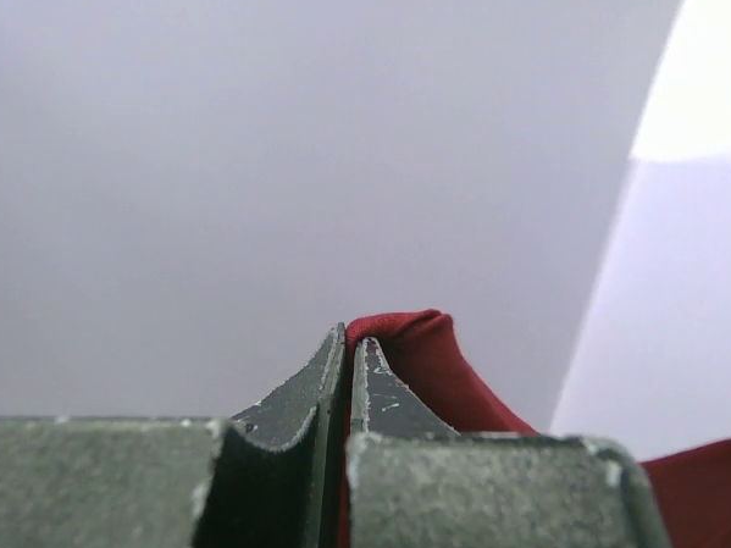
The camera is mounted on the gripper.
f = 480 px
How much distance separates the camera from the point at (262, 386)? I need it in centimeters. Looks like 76.3 centimeters.
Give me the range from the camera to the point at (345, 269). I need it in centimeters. Maybe 76.1 centimeters.
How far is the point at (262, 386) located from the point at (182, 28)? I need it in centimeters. It's about 51.3 centimeters.
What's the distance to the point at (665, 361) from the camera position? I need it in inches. 34.2 inches.
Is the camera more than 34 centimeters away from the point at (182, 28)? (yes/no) Yes
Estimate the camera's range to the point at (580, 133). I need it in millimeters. The camera is 880 millimeters from the point at (580, 133).
